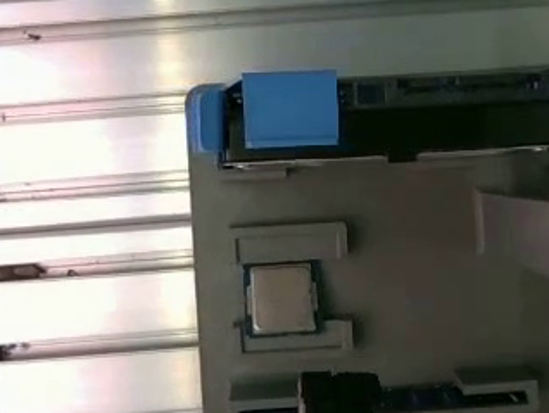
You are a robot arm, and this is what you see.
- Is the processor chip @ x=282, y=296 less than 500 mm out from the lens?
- Yes
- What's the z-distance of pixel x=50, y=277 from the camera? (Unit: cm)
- It's 36 cm away.
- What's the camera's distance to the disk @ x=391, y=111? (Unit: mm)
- That's 192 mm.
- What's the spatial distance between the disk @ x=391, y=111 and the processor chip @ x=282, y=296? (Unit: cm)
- Close to 16 cm.
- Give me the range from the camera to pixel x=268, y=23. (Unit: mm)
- Its depth is about 344 mm.
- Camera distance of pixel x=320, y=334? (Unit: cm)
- Looks like 34 cm.
